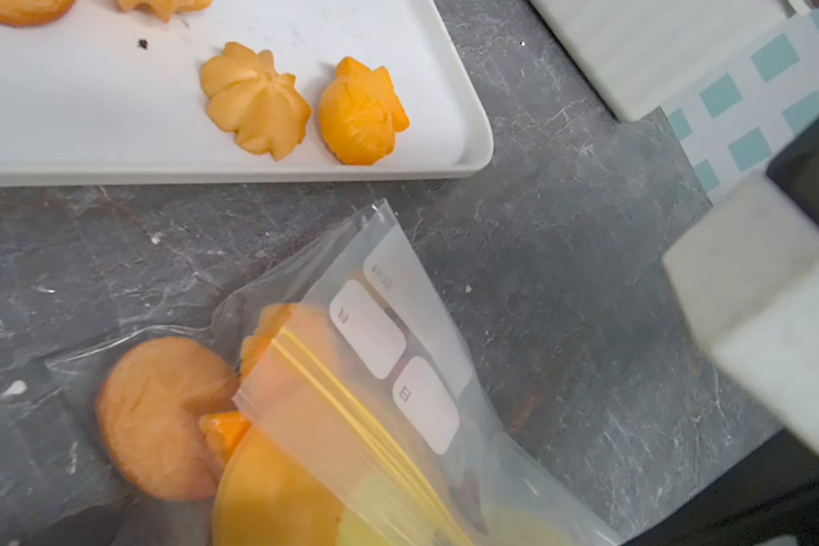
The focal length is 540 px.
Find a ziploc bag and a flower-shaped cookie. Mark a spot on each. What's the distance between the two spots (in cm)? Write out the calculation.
Ziploc bag: at (360, 502), depth ≈ 14.0 cm
Flower-shaped cookie: at (259, 106), depth ≈ 19.4 cm
Difference in the image plane ≈ 12.4 cm
Depth difference = 19.4 - 14.0 = 5.4 cm
Straight-line distance = √(difference in the image plane² + depth difference²) = √(12.4² + 5.4²) = 13.5 cm
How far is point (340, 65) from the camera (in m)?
0.231
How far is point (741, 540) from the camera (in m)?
0.138
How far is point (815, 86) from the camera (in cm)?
48.7
